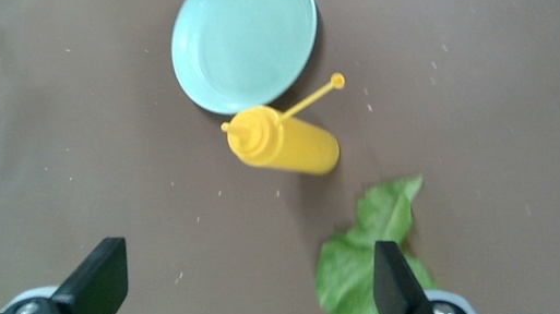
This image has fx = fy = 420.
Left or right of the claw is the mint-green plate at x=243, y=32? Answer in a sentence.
To grasp the mint-green plate, the jaws have to slide left.
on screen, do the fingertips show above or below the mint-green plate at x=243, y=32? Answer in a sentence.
In the image, the fingertips are below the mint-green plate at x=243, y=32.
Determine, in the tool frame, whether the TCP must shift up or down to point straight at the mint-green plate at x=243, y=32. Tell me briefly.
The gripper should go up.
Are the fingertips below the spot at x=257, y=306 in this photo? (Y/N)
N.
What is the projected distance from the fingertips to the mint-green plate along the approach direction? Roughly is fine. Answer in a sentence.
Along the tool axis, the mint-green plate sits beyond the tool tip by 375 mm.
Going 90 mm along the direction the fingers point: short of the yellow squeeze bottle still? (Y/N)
Y
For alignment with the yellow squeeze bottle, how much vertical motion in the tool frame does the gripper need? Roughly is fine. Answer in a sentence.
Viewed through the wrist-mounted camera, the yellow squeeze bottle is displaced vertically from the gripper's boresight by 11 mm up.
